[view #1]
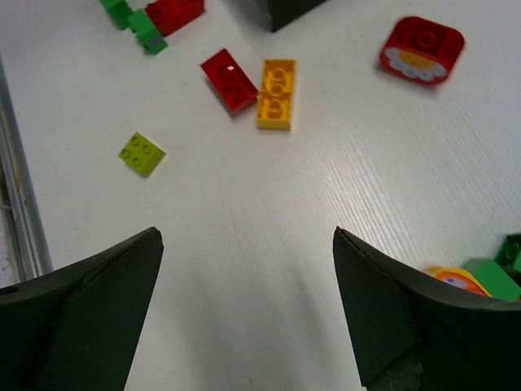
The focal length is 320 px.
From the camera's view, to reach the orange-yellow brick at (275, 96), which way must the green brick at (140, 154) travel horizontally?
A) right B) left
A) right
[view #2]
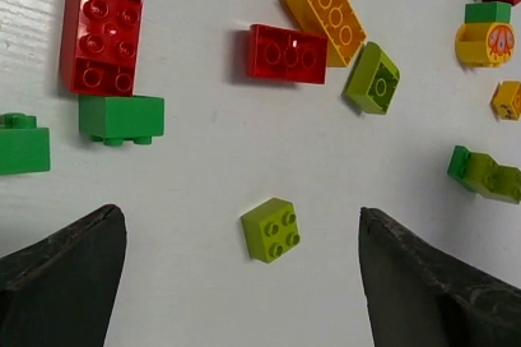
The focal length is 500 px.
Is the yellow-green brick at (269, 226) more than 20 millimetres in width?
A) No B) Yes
B) Yes
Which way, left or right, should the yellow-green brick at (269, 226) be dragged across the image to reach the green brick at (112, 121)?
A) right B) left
B) left
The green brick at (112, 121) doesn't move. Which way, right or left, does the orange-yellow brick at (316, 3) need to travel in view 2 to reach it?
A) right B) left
B) left
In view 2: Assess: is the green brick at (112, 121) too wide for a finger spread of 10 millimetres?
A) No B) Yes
B) Yes
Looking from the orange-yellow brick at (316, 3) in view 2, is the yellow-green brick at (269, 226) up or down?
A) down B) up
A) down
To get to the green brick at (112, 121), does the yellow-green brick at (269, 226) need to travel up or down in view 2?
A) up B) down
A) up
